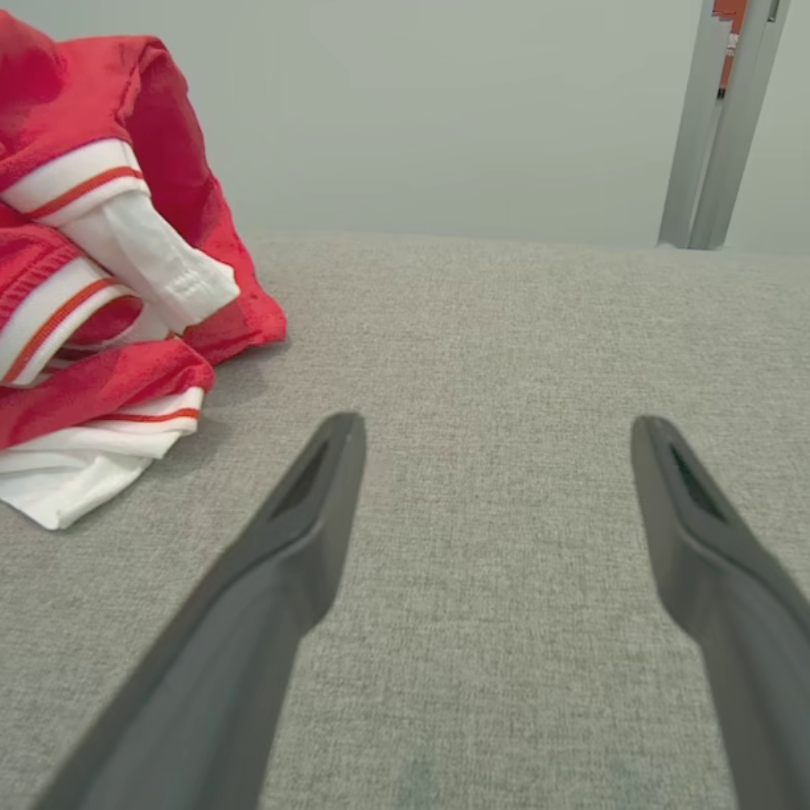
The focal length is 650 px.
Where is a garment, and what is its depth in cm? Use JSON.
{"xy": [23, 214], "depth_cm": 21.0}
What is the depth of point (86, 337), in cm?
23.1
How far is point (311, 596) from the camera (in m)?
0.08
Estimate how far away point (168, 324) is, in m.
0.26
